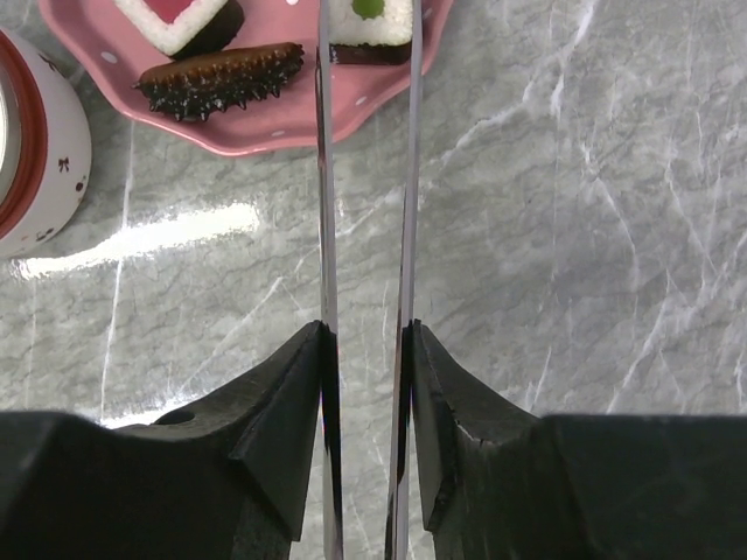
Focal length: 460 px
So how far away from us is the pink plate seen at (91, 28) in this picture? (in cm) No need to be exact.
About 21 cm
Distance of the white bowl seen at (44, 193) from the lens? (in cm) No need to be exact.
About 20 cm
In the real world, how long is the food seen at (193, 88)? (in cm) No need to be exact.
About 7 cm
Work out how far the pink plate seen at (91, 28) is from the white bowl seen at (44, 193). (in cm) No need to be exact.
About 8 cm
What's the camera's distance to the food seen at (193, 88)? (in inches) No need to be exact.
About 8 in
